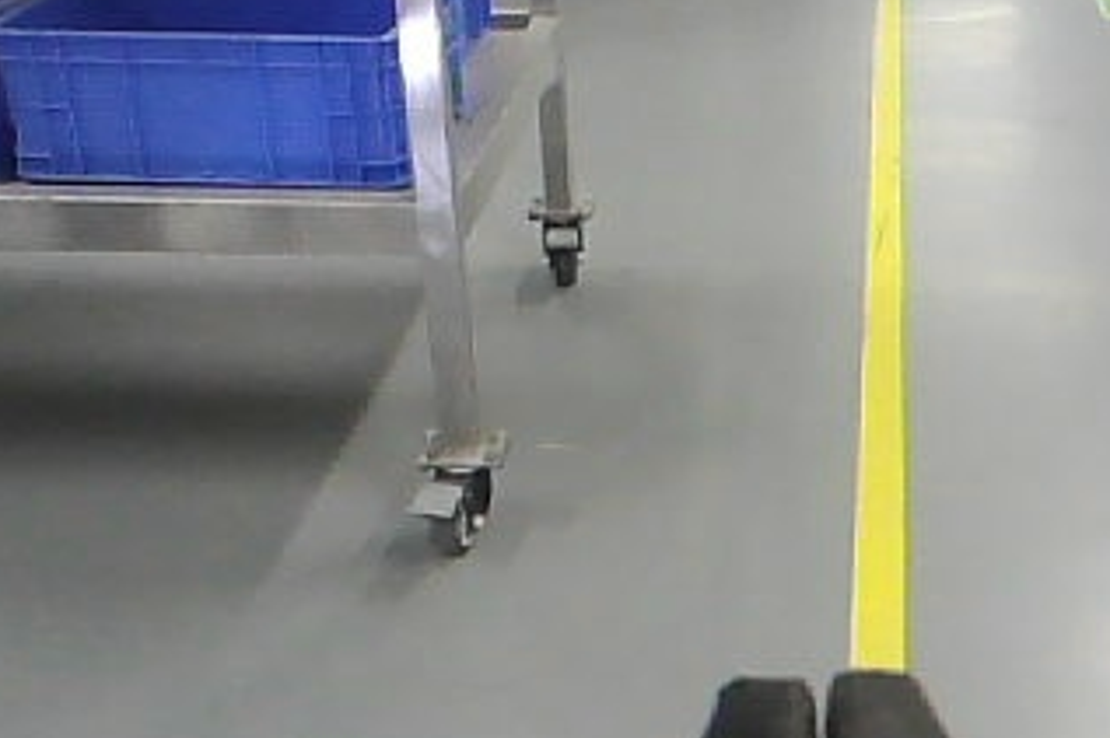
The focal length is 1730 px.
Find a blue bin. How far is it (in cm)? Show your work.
Pixel: (243, 75)
Opposite edges: (1, 68), (396, 76)
Size in pixels = √((396 − 1)² + (76 − 68)²) = 395 px
Actual size ≈ 39.3 cm
Depth = focal length × actual size / size in pixels = 1730 × 39.3 / 395 = 172.1 cm
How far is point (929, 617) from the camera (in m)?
1.785
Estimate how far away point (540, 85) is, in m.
2.277
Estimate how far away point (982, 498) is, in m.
2.004
